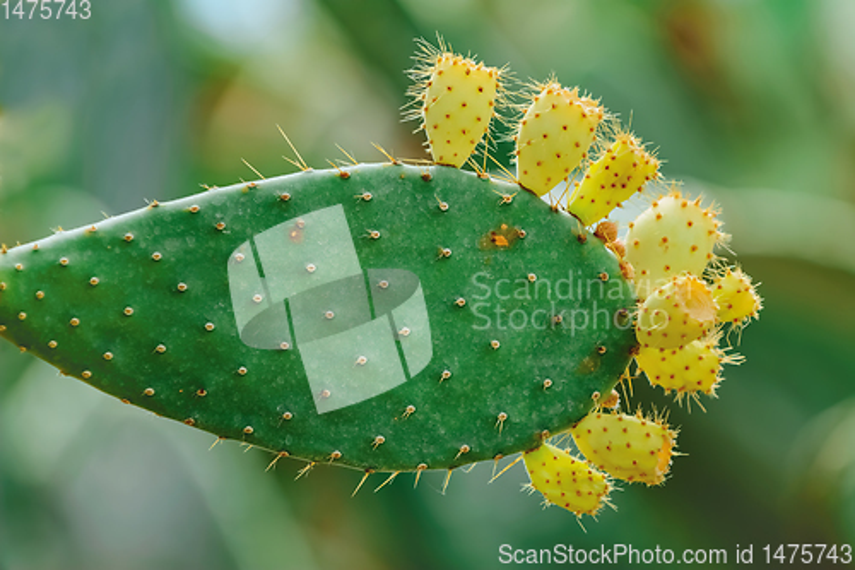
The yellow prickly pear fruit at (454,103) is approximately 4.2 cm in width.
